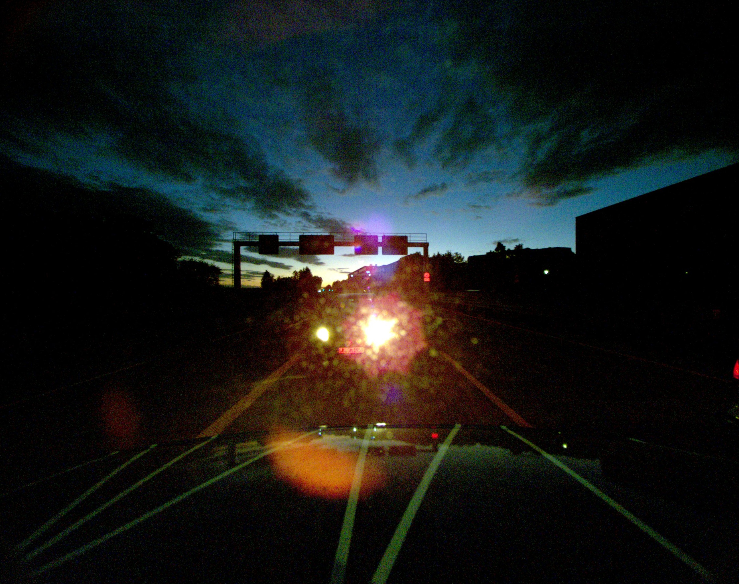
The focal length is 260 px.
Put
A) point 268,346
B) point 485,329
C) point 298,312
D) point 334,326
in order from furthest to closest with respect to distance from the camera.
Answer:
point 298,312, point 485,329, point 268,346, point 334,326

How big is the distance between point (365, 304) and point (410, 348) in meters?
1.95

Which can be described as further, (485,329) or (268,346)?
(485,329)

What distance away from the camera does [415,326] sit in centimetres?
1139

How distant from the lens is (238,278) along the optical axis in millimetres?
28756

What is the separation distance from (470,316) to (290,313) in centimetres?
1424

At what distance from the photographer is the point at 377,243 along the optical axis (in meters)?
29.4

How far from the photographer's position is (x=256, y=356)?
714 centimetres

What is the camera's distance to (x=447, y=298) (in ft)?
62.9

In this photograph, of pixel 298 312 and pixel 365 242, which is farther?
pixel 365 242

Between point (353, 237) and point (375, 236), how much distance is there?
8.72 ft

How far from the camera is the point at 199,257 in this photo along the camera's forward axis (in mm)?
25746

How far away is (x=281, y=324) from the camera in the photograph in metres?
14.1

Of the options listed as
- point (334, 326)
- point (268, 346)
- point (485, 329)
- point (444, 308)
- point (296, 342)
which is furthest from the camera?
point (444, 308)

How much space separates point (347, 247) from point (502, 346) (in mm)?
24735

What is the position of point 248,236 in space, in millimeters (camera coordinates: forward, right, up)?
(28854, -13590, 6474)

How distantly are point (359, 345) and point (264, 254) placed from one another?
92.5 feet

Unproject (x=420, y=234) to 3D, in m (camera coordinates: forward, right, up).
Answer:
(29.59, 5.63, 6.91)

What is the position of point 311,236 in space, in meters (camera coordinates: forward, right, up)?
(29.31, -6.72, 6.58)

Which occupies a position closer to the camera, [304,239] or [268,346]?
[268,346]

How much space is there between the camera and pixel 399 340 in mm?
8623

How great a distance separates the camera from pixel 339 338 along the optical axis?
5.05 meters

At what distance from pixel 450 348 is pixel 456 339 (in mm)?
1355
